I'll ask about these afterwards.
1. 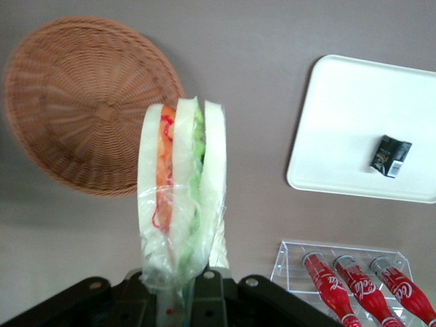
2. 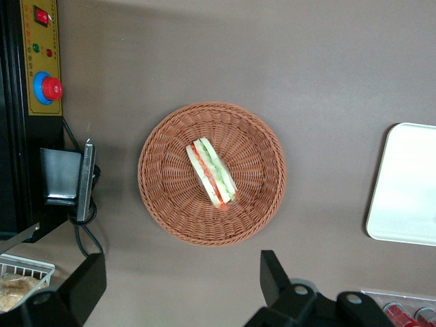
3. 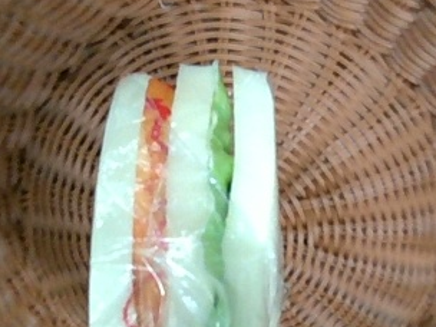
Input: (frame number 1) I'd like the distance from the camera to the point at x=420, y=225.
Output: 24.8 inches
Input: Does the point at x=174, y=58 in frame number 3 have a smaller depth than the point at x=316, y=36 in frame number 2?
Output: yes
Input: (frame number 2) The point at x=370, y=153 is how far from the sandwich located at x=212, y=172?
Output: 14.0 inches
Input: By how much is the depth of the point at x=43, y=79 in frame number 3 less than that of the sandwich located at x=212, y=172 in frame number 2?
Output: 8.3 inches
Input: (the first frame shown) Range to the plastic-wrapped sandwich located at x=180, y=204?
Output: 5.0 inches
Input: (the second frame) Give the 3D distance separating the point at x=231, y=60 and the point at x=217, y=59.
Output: 1.2 inches
